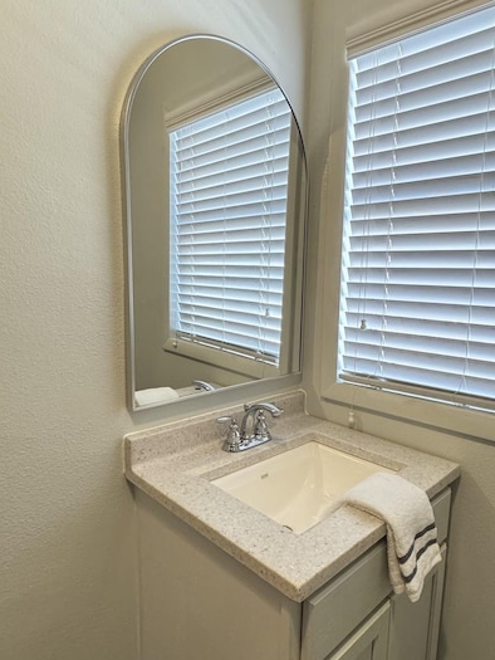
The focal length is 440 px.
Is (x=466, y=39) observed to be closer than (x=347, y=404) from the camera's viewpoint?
Yes

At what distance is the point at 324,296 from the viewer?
1.54 meters

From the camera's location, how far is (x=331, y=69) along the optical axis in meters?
1.46

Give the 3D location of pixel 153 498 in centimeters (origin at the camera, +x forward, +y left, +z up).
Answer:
(111, 23, -42)

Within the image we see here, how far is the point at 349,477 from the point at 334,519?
0.39 m

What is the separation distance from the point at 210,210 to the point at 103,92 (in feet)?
1.40

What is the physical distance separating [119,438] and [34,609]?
0.44 meters

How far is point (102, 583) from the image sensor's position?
1190 mm

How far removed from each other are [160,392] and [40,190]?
1.88 feet

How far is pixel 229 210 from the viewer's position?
4.66ft

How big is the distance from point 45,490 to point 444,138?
4.52ft

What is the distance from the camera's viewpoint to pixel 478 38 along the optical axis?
1121 mm

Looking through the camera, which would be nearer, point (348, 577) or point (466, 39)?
point (348, 577)

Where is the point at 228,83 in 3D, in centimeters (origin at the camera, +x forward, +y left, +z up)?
(131, 5, 72)

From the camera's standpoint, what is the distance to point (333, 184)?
1.48 m

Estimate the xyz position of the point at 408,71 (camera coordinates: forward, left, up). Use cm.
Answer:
(126, -47, 74)

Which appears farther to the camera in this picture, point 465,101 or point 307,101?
point 307,101

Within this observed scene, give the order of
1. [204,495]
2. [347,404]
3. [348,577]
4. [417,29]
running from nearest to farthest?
[348,577] → [204,495] → [417,29] → [347,404]

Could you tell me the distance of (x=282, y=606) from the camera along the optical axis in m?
0.79

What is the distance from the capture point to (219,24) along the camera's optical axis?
4.13 feet

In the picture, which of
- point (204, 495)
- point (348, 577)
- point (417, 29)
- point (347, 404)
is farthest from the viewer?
point (347, 404)

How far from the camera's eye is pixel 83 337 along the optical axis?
109cm

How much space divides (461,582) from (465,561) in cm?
7
